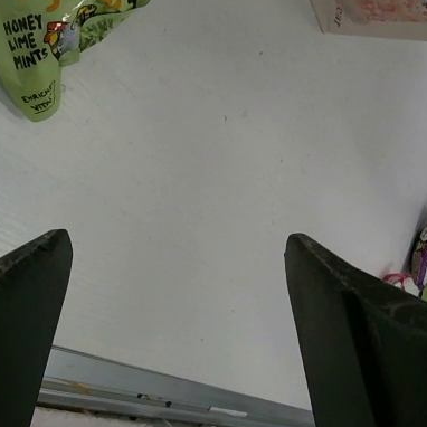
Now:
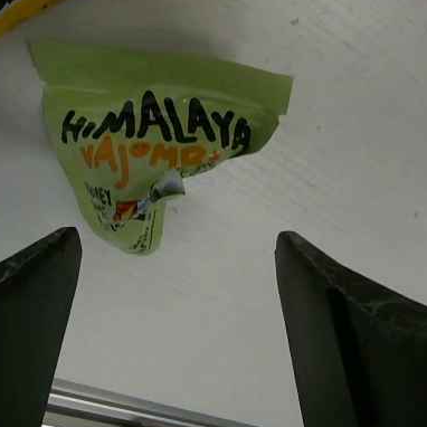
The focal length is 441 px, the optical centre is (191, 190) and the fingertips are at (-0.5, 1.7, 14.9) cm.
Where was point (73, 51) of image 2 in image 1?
out of view
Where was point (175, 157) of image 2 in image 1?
out of view
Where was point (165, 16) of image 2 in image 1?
out of view
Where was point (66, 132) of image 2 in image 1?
out of view
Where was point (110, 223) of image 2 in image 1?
[36, 49]
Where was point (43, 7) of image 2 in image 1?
out of view
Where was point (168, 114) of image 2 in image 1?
out of view
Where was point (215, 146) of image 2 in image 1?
out of view
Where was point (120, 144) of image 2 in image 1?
out of view
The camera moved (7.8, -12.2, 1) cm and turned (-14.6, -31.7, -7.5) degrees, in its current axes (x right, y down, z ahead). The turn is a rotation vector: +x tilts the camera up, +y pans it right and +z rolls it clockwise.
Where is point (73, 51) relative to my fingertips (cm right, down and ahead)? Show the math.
Match in image 1: out of view, so can't triangulate
Depth by eye ≈ 14.9 cm
Right of the camera = (x − centre x) × depth ÷ focal length = (73 − 191) × 14.9 ÷ 441 = -4.0 cm
Down from the camera = (y − centre y) × depth ÷ focal length = (51 − 190) × 14.9 ÷ 441 = -4.7 cm
From the fingertips = (right, down, depth) − fingertips = (-4.0, -4.7, 14.9) − (-0.5, 1.7, 14.9) = (-3.5, -6.4, 0.0) cm
If I closed now, would that point be between the fingertips? no
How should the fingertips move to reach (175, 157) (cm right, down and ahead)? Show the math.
Match in image 1: out of view, so can't triangulate
Depth by eye ≈ 14.9 cm
Right of the camera = (x − centre x) × depth ÷ focal length = (175 − 191) × 14.9 ÷ 441 = -0.5 cm
Down from the camera = (y − centre y) × depth ÷ focal length = (157 − 190) × 14.9 ÷ 441 = -1.1 cm
From the fingertips = (right, down, depth) − fingertips = (-0.5, -1.1, 14.9) − (-0.5, 1.7, 14.9) = (0.0, -2.8, 0.0) cm
If I closed now, would that point be between the fingertips? no
